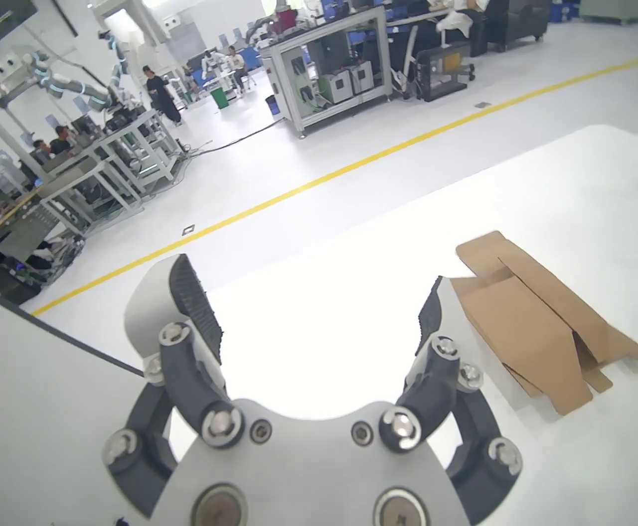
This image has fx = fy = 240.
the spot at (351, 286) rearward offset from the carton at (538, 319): 16.3 centimeters.
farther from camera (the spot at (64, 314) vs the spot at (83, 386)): The spot at (64, 314).
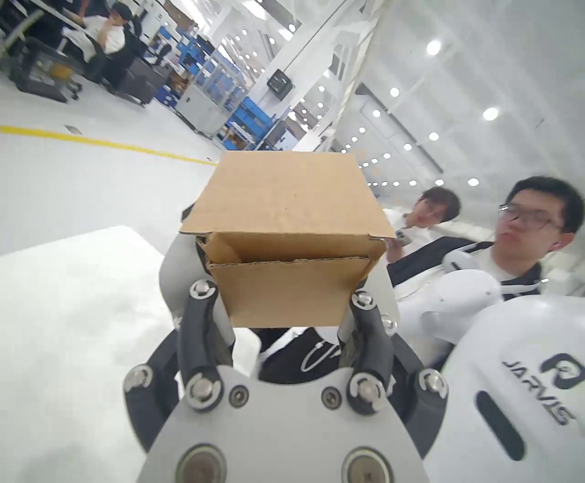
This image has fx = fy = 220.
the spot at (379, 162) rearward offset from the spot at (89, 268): 686.4 centimeters.
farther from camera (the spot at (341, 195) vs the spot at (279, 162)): The spot at (279, 162).
